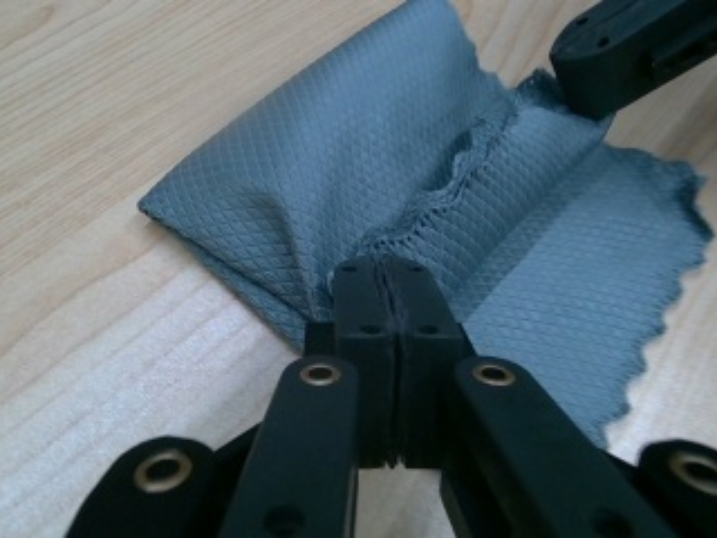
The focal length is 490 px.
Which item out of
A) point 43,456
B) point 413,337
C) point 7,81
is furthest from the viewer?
point 7,81

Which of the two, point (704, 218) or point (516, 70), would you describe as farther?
point (516, 70)

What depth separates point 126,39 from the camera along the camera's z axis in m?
0.174

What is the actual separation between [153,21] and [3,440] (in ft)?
0.502

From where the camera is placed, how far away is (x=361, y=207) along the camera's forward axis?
0.114 meters

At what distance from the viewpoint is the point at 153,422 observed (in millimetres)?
109

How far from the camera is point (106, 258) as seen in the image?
128 millimetres

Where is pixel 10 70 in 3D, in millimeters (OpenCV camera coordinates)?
(-120, -68, 160)

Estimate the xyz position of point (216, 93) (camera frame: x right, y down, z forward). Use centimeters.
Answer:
(-4.9, -6.0, 16.3)

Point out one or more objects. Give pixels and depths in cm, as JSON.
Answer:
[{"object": "cloth", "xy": [438, 214], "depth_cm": 11.1}]

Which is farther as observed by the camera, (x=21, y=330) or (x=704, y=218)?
(x=704, y=218)

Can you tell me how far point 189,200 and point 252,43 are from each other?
95 millimetres

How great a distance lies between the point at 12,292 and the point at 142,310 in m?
0.034

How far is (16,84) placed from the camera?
15.7 centimetres

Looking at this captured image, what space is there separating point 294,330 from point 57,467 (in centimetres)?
6.0

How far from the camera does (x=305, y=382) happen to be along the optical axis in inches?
2.71

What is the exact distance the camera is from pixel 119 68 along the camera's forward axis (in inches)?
6.50

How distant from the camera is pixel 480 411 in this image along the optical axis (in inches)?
2.47
